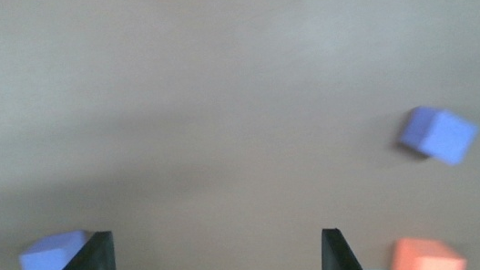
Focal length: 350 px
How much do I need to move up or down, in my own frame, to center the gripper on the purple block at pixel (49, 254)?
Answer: 17.8 centimetres down
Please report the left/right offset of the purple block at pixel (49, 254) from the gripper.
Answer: 25.0 centimetres left
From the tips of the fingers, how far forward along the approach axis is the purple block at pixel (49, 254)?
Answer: 29.7 centimetres
